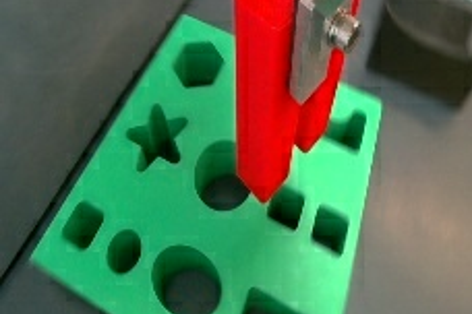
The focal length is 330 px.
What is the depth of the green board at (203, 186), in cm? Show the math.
Real size ≈ 22.9 cm
Endpoints: (110, 130), (351, 276)
Size in the image = √((351 − 110)² + (276 − 130)²) = 282 px
Distance from the camera = focal length × real size / size in the image = 330 × 22.9 / 282 = 26.8 cm
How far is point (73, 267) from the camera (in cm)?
24.3
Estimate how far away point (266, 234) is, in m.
0.261
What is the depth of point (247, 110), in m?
0.157
